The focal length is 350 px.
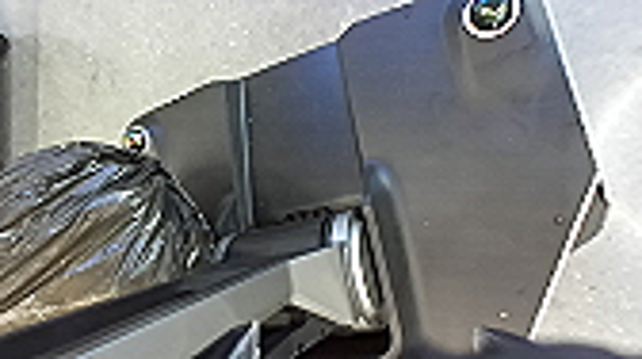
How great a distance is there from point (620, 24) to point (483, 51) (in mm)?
344

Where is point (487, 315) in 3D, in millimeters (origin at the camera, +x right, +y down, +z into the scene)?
(170, 139, 351)

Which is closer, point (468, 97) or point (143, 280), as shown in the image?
point (143, 280)

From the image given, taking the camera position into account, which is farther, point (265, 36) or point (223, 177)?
point (265, 36)

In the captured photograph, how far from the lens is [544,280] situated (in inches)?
13.18

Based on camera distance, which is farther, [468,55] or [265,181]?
[265,181]

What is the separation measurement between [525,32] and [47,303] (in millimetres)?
491

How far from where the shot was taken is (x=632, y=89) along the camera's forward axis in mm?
534

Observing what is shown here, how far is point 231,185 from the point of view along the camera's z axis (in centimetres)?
50.9

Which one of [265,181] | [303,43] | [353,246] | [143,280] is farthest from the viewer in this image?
[303,43]

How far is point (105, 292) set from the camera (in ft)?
0.90

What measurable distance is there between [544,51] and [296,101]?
12.10 inches

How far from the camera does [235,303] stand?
0.20 meters

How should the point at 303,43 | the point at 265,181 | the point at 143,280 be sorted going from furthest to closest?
the point at 303,43 > the point at 265,181 > the point at 143,280

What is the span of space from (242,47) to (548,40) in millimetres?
639

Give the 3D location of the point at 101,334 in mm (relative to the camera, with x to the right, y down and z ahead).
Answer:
(-96, 68, 152)

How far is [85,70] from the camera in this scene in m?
1.05

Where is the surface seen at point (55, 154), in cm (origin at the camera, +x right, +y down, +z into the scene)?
(-23.3, -2.2, 30.4)

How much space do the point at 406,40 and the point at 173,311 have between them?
375 millimetres

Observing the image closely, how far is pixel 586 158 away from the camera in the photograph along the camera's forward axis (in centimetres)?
32.9

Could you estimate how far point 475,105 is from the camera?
0.37m

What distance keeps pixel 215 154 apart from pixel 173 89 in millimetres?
491

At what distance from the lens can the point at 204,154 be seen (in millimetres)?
529
